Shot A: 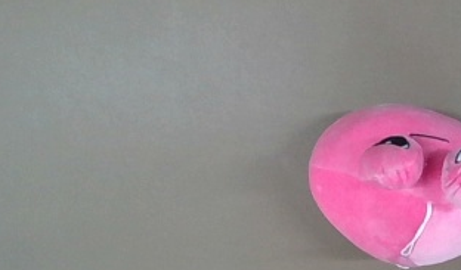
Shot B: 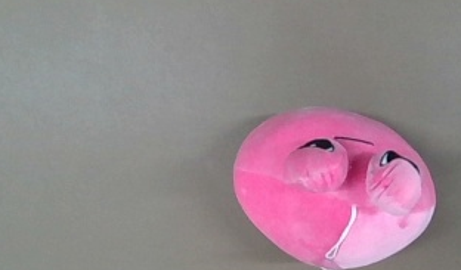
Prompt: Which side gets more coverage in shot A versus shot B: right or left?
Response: left

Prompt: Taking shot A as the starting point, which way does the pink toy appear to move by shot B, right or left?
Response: left

